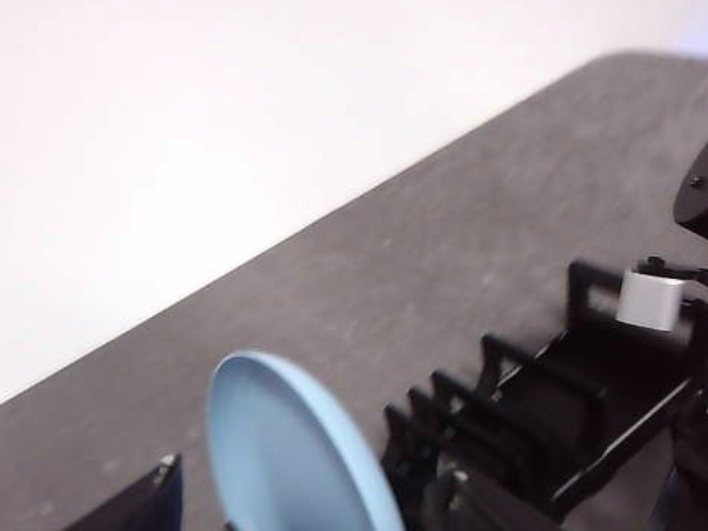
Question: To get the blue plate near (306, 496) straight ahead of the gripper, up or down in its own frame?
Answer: down

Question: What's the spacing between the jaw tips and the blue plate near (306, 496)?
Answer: approx. 29.6 cm

